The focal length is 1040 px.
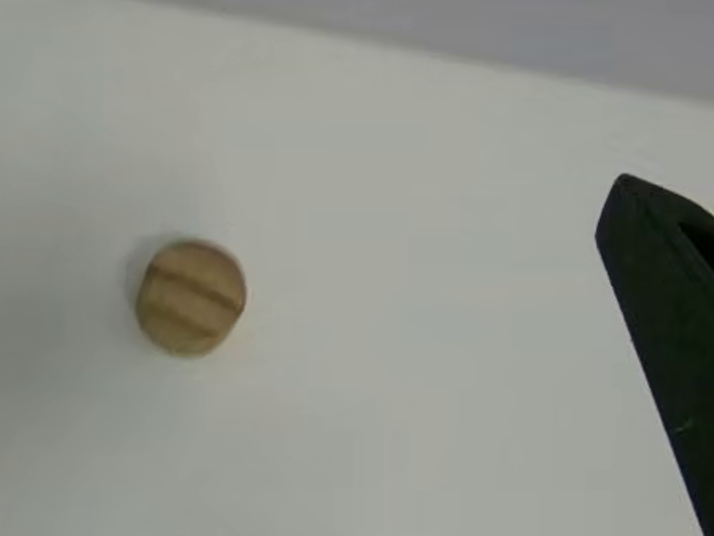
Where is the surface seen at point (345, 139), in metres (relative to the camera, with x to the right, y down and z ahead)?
(-0.005, -0.045, 0.373)

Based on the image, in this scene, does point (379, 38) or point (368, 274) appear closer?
point (368, 274)

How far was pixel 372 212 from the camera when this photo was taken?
1.199 feet

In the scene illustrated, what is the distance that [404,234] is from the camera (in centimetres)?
36.6

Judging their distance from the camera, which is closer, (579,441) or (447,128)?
(579,441)

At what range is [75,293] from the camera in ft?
1.06

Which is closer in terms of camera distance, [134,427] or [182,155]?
[134,427]

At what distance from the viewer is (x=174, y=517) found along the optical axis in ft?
1.01

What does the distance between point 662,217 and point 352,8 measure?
0.893 feet

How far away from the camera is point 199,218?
1.132 feet

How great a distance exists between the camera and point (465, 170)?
0.38m

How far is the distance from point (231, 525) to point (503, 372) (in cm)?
10.5

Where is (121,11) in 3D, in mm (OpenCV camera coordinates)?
(-85, -93, 364)

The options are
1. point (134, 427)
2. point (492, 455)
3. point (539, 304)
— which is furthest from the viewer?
point (539, 304)

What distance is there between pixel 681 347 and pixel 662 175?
30.6 centimetres

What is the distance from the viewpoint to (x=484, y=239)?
0.37 metres

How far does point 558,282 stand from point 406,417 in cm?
7.5

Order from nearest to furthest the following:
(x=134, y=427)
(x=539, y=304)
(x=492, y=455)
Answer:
(x=134, y=427)
(x=492, y=455)
(x=539, y=304)

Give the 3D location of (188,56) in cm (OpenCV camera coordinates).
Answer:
(-6.0, -7.6, 36.6)

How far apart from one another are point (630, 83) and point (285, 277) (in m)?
0.16

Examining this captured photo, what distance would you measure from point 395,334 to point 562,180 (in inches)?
3.50

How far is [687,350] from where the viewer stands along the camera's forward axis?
0.362 ft

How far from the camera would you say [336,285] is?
35.2cm
